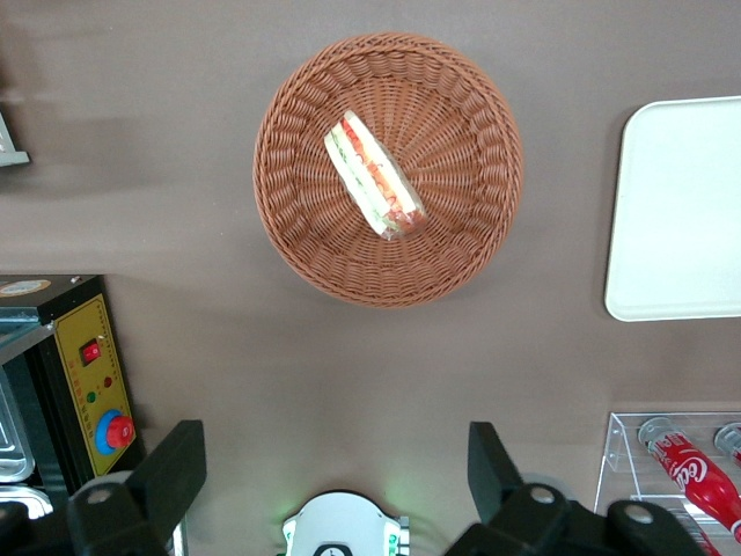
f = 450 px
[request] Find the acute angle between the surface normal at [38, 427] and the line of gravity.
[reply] 3°.
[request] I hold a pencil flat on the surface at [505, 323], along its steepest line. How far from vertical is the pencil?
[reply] 90°.
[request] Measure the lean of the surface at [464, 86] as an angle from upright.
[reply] 24°.
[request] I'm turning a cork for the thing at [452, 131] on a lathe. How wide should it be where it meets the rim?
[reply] 274 millimeters.
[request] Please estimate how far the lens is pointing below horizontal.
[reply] 71°.
